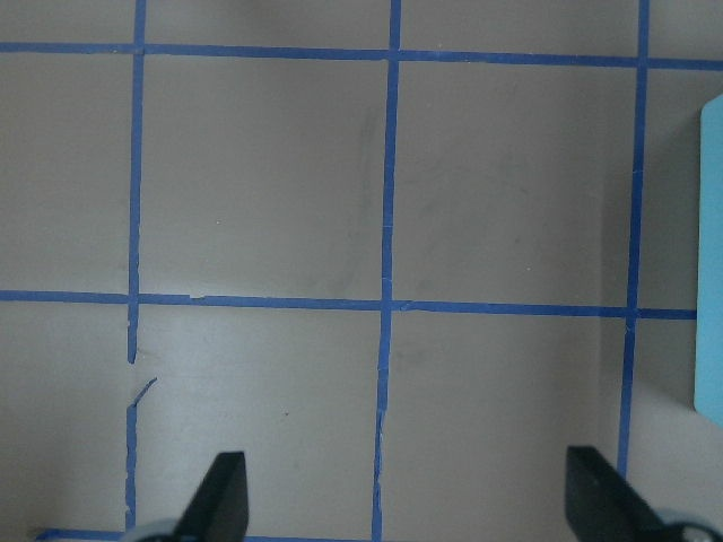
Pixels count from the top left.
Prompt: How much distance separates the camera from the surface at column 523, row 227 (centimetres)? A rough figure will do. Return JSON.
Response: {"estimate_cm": 51}

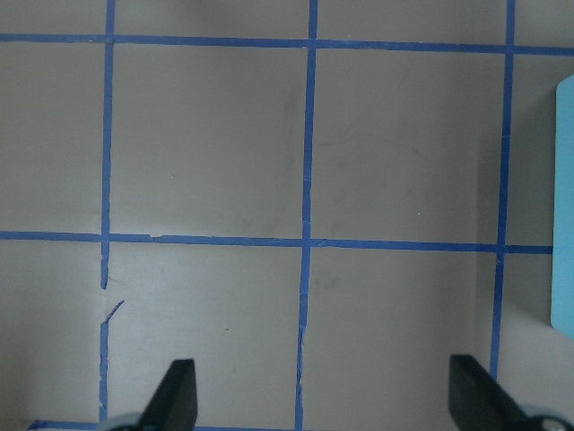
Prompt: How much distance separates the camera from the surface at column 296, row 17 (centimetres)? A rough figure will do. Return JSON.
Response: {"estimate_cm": 50}

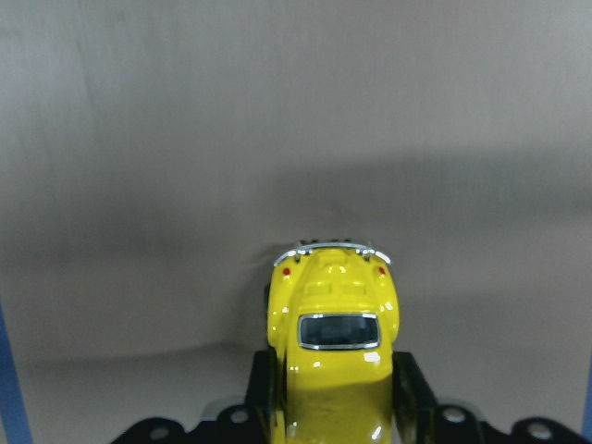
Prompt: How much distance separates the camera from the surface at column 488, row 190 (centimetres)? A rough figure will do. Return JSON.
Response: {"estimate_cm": 16}

